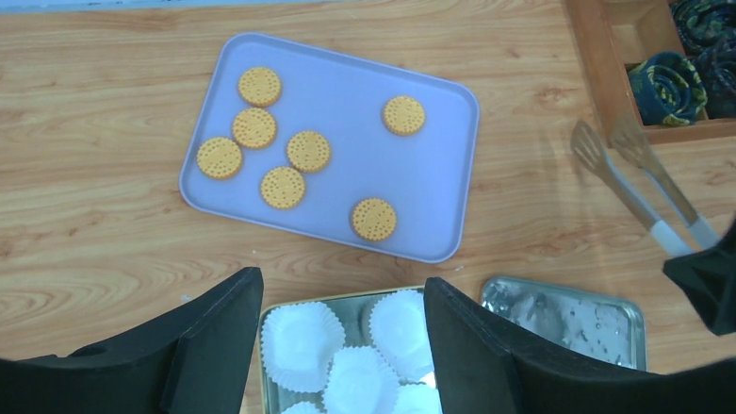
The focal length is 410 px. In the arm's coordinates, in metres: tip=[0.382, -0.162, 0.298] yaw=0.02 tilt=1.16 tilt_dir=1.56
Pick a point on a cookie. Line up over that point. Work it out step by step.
Cookie: pixel (404, 112)
Spot straight below the gripper: (319, 322)
Error right in the image ~ 0.089 m
Error up in the image ~ 0.239 m
Image right, in the arm's axes = (cos(yaw), sin(yaw)) = (cos(0.02), sin(0.02)) = (1.000, 0.020)
Image up, in the arm's axes = (-sin(yaw), cos(yaw)) = (-0.020, 1.000)
Move = error right * image right + error up * image up = 0.089 * (1.000, 0.020) + 0.239 * (-0.020, 1.000) = (0.084, 0.241) m
New position = tip + move = (0.382, -0.162) + (0.084, 0.241) = (0.466, 0.079) m
Length of the move = sqrt(0.084**2 + 0.241**2) = 0.255 m
Lined up before the move (within 0.02 m)? 0.255 >= 0.02, so no
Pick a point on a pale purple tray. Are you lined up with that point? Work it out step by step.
Pale purple tray: pixel (412, 170)
Spot straight below the gripper: (319, 322)
Error right in the image ~ 0.098 m
Error up in the image ~ 0.173 m
Image right, in the arm's axes = (cos(yaw), sin(yaw)) = (cos(0.02), sin(0.02)) = (1.000, 0.020)
Image up, in the arm's axes = (-sin(yaw), cos(yaw)) = (-0.020, 1.000)
Move = error right * image right + error up * image up = 0.098 * (1.000, 0.020) + 0.173 * (-0.020, 1.000) = (0.095, 0.175) m
New position = tip + move = (0.382, -0.162) + (0.095, 0.175) = (0.477, 0.013) m
Length of the move = sqrt(0.095**2 + 0.175**2) = 0.199 m
Lined up (within 0.02 m)? 0.199 >= 0.02, so no
